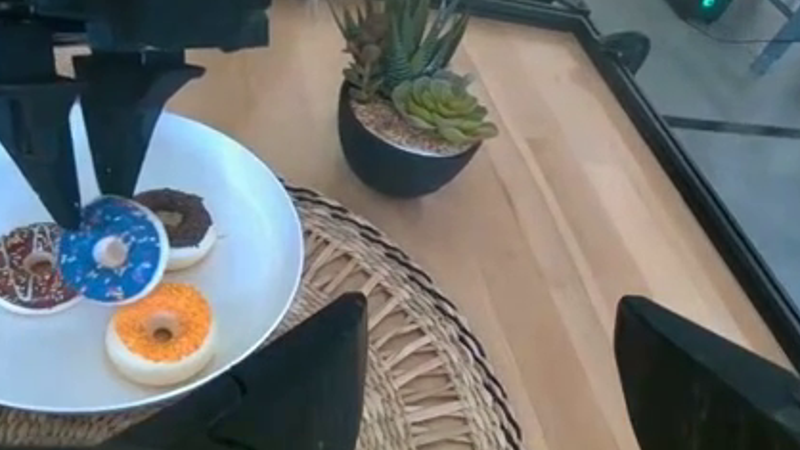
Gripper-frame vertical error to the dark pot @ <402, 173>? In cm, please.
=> The TCP, moving up or down in the gripper's frame to center on the dark pot @ <402, 173>, needs to go 5.6 centimeters down.
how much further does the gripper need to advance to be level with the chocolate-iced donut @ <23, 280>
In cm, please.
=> I'd say 16.2 centimeters.
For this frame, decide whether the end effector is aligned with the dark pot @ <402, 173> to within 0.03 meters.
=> no
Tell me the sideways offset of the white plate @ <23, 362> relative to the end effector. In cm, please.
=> 19.7 centimeters left, roughly.
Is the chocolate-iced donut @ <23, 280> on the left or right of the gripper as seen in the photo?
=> It's left for the chocolate-iced donut @ <23, 280>.
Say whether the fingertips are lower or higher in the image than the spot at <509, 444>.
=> The fingertips are higher in the image.
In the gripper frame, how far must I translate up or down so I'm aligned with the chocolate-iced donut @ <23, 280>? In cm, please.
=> You'd move 6.8 centimeters down.
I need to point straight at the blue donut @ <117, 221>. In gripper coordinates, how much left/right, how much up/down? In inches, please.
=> It's 6.3 inches left and 1.7 inches down in the gripper's frame.
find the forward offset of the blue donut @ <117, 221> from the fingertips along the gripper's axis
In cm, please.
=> Roughly 17.4 centimeters ahead of the tips.
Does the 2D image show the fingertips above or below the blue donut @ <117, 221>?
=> In the 2D image, the fingertips are below the blue donut @ <117, 221>.
